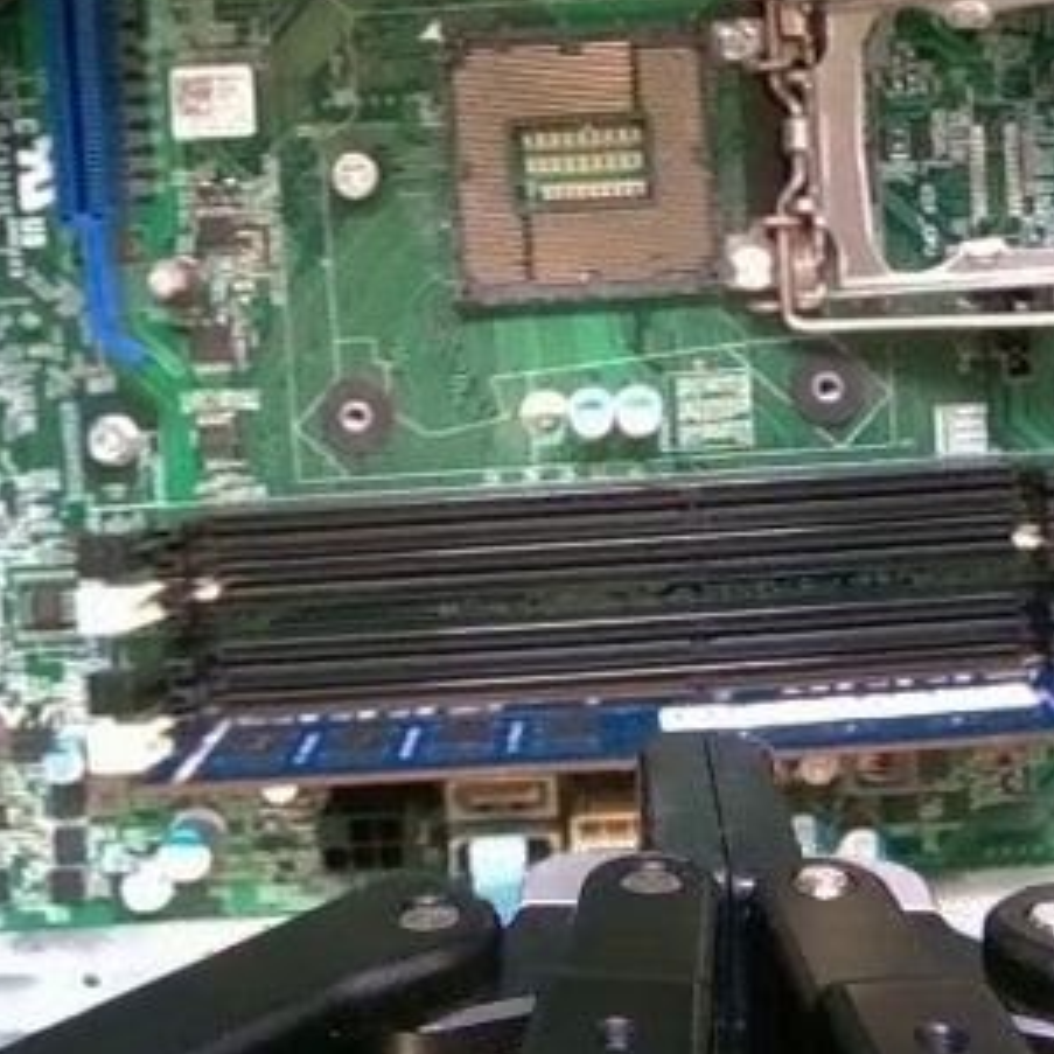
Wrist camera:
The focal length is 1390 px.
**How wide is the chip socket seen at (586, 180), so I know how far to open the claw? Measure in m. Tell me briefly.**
Maybe 0.040 m.

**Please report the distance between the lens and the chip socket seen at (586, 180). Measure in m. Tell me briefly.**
Maybe 0.219 m.

